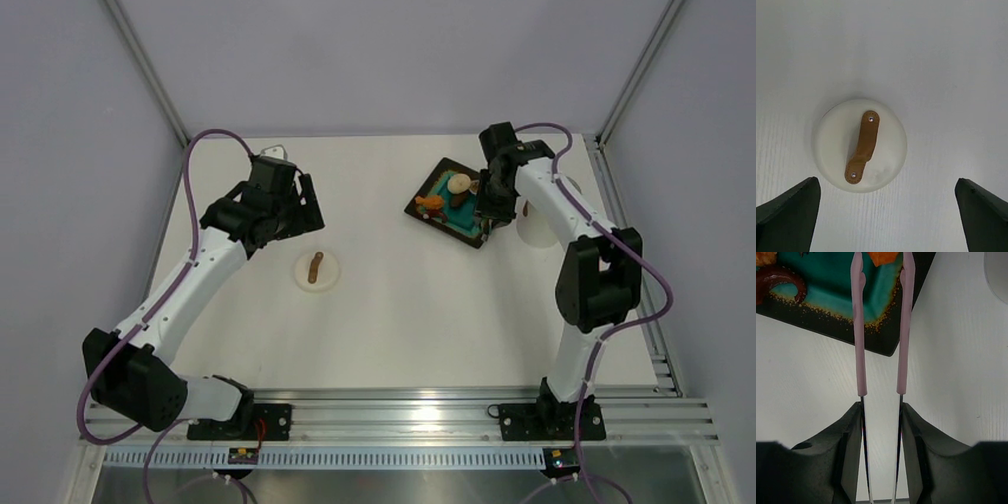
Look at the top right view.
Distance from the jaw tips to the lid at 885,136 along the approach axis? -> Approx. 13.8cm.
